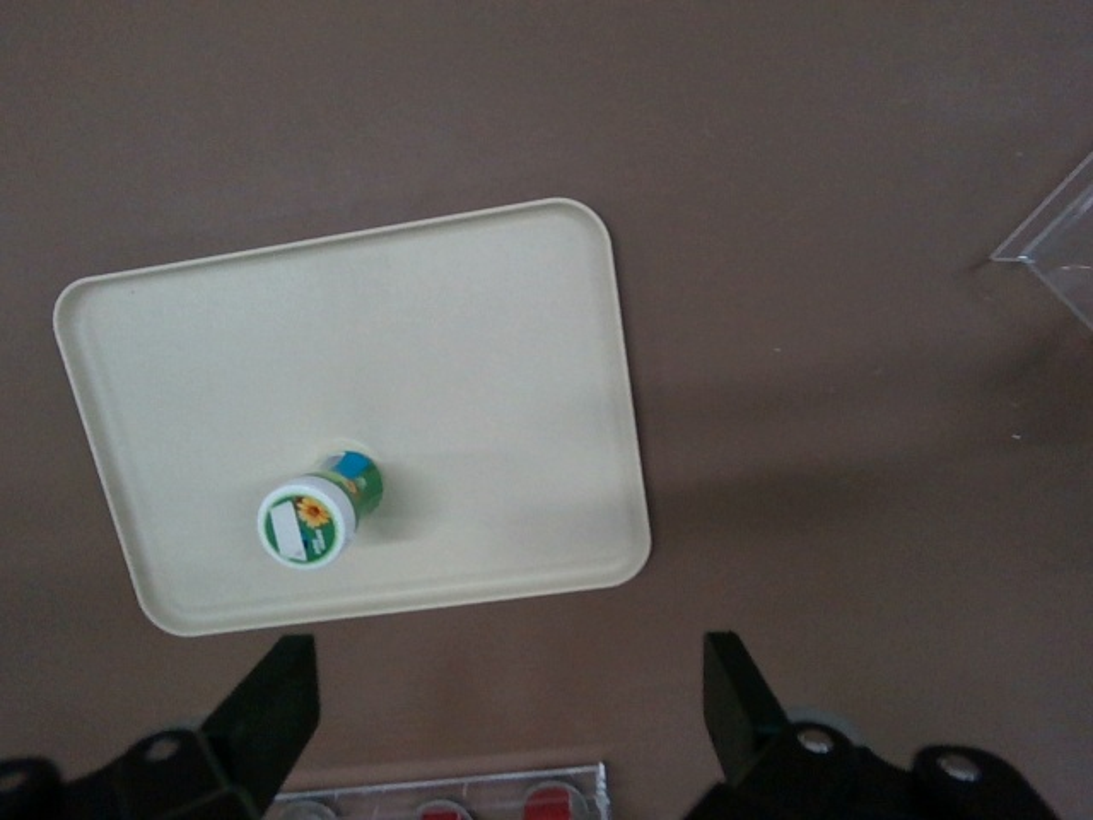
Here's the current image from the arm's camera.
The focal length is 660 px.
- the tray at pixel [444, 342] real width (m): 0.27
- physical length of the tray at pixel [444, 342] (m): 0.38
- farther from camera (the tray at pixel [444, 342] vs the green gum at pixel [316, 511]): tray
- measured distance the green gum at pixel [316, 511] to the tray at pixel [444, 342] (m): 0.14
